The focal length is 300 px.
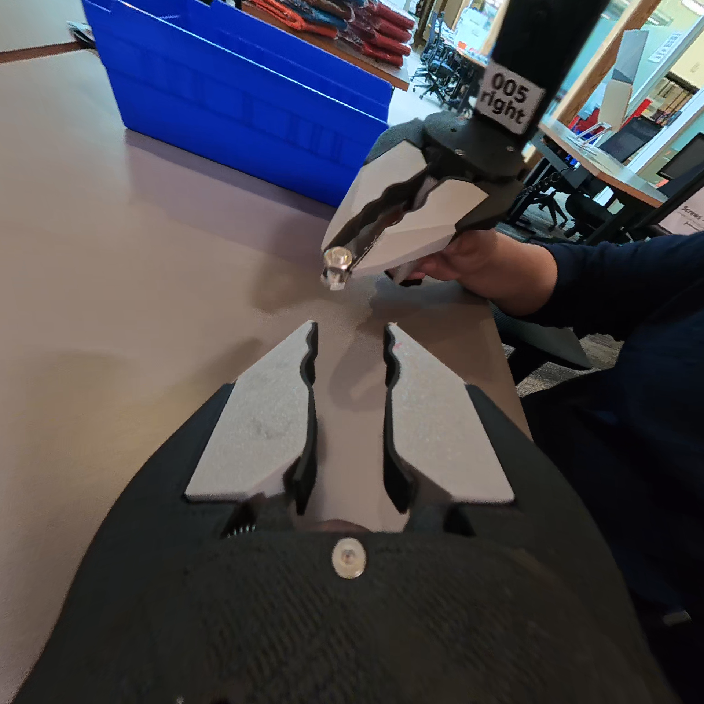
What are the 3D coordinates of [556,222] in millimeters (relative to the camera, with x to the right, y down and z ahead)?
(2131, -1351, 3078)

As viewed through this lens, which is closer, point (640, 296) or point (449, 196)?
point (449, 196)

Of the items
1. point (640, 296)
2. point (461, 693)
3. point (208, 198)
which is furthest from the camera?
point (640, 296)

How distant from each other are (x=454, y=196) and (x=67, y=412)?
0.24m

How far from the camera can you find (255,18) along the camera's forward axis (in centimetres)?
38.1

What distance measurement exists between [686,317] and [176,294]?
0.44 metres

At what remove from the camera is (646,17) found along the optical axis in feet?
8.91

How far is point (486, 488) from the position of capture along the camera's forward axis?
65 millimetres

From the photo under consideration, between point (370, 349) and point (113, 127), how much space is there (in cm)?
36.5

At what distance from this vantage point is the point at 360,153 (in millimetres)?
310

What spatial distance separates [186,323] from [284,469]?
0.17 metres

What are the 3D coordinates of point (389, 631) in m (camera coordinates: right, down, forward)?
(0.005, 0.040, 0.042)

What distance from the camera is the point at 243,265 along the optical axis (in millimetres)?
255

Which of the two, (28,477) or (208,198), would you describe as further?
(208,198)

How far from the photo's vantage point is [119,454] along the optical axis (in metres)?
0.15

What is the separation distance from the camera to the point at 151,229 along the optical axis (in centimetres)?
24.5

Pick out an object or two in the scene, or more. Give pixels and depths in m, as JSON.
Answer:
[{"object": "blue bin", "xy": [244, 95], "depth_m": 0.281}, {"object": "grey table", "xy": [114, 304], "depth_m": 0.194}]

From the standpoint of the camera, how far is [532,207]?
336.2 cm
